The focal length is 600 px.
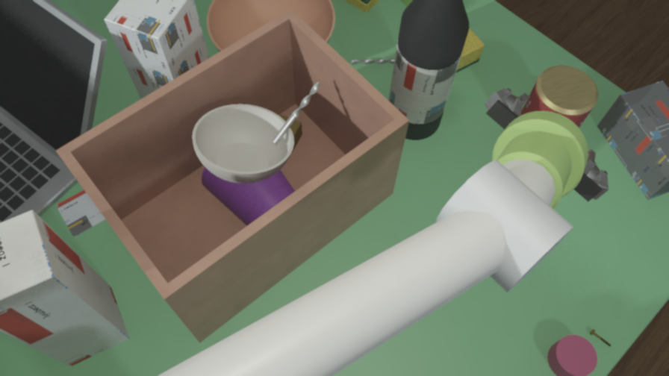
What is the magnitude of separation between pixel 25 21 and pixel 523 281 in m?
0.68

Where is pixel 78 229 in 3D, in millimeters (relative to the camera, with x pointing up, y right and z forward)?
(-52, -319, 744)

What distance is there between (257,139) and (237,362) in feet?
1.36

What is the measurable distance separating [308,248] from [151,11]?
1.059 ft

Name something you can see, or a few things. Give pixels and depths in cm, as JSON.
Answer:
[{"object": "bowl", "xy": [242, 143], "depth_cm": 69.8}, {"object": "box", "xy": [157, 40], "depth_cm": 65.6}]

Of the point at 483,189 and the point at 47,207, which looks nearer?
the point at 483,189

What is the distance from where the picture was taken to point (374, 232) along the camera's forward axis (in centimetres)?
74.9

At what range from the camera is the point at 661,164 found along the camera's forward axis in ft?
2.39

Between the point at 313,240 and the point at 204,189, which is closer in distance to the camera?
the point at 313,240

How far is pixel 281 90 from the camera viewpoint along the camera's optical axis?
0.79 m

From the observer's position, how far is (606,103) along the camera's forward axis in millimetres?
845

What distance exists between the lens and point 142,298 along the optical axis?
70.6 cm

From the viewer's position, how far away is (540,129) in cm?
51.7

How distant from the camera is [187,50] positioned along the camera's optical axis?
0.72 metres

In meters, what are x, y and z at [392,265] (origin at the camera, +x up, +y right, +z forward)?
(-0.048, 0.036, 0.368)

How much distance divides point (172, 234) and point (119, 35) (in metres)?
0.24

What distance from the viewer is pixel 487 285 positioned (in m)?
0.72

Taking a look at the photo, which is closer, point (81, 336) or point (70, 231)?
point (81, 336)
